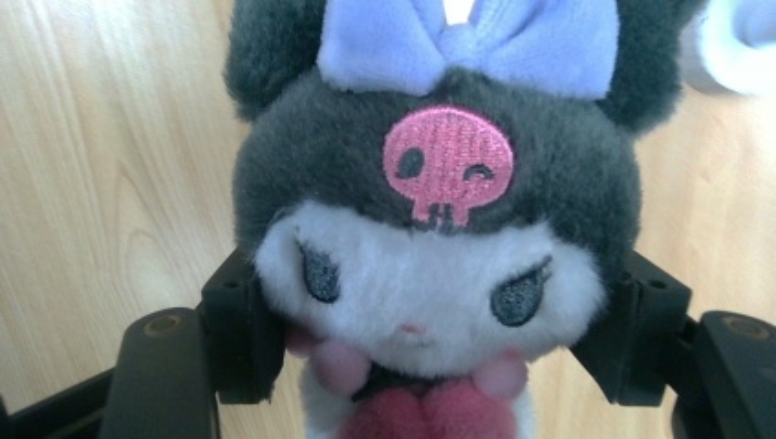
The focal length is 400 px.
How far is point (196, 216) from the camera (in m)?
0.190
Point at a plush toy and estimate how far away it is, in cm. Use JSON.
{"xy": [431, 183], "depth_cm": 5.8}
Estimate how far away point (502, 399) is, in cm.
7.0
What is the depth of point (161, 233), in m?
0.191
